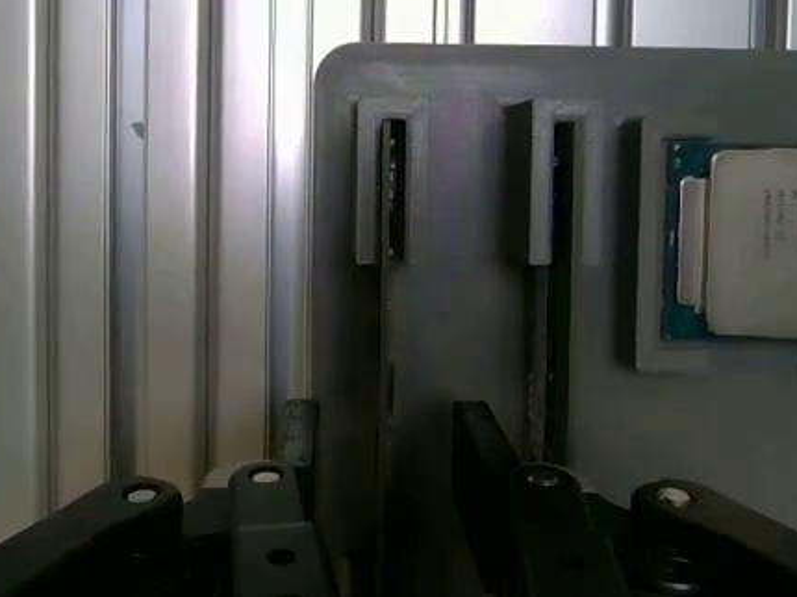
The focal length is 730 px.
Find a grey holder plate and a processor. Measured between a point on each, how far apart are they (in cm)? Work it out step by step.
Grey holder plate: pixel (471, 230), depth ≈ 17.4 cm
Processor: pixel (777, 238), depth ≈ 16.1 cm
Offset in the image plane ≈ 6.6 cm
Depth offset = 17.4 - 16.1 = 1.3 cm
Straight-line distance = √(offset in the image plane² + depth offset²) = √(6.6² + 1.3²) = 6.7 cm
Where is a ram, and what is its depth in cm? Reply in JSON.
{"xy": [392, 195], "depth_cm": 15.4}
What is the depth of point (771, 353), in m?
0.175
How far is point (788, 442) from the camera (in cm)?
17.6
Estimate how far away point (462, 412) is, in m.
0.146
